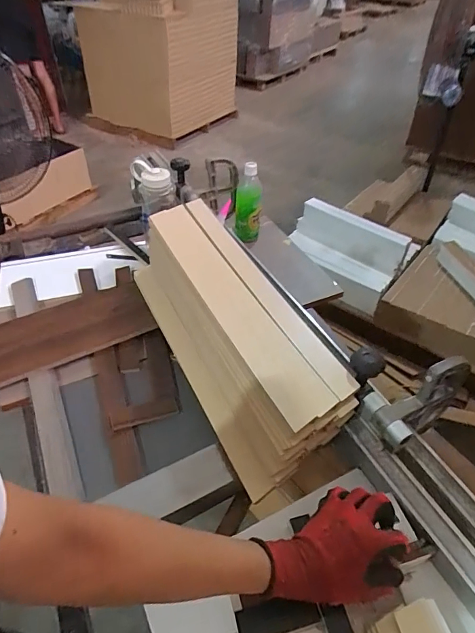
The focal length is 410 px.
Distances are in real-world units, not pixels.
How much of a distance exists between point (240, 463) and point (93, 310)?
0.49 meters

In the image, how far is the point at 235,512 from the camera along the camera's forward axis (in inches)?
25.55

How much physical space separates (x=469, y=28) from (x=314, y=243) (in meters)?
1.07

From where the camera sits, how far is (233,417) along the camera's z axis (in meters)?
0.64

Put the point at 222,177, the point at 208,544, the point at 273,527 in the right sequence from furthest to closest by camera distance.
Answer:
the point at 222,177, the point at 273,527, the point at 208,544

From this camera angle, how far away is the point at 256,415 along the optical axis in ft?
1.97

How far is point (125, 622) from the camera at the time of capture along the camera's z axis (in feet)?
3.77

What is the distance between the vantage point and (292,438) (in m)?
0.54

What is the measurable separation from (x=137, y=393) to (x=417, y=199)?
196.6 cm

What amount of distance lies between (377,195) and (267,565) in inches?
81.38

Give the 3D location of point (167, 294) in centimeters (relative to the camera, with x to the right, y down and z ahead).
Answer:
(-14.9, -4.7, 88.5)

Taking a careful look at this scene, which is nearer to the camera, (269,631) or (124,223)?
(269,631)

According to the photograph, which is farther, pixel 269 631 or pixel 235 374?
pixel 235 374

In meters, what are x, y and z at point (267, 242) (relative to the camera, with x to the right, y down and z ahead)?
(0.089, -0.224, 1.242)

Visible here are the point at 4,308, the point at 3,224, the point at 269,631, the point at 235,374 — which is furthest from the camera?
the point at 3,224

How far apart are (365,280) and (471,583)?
1458 mm

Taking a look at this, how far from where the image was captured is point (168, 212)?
91.9 cm

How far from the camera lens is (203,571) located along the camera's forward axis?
1.307 ft

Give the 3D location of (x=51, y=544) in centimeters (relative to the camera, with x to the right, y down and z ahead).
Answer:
(-15.6, 19.2, 34.6)

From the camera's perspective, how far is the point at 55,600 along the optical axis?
1.157ft

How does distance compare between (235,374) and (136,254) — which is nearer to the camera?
(235,374)

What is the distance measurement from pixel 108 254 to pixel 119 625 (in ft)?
3.34

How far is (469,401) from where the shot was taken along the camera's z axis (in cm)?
168.2
